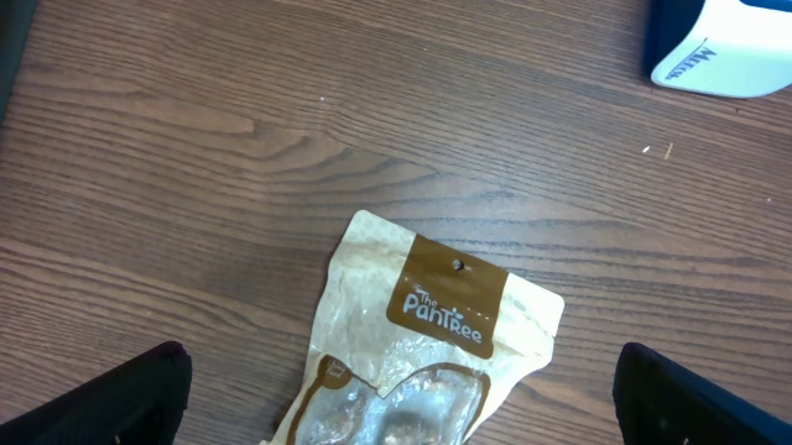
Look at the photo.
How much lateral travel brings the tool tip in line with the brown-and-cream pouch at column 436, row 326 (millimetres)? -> My estimate is 24 millimetres to the right.
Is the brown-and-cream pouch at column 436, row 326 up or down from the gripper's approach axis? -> Go down.
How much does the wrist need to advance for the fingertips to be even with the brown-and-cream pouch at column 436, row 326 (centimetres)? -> 12.3 centimetres forward.
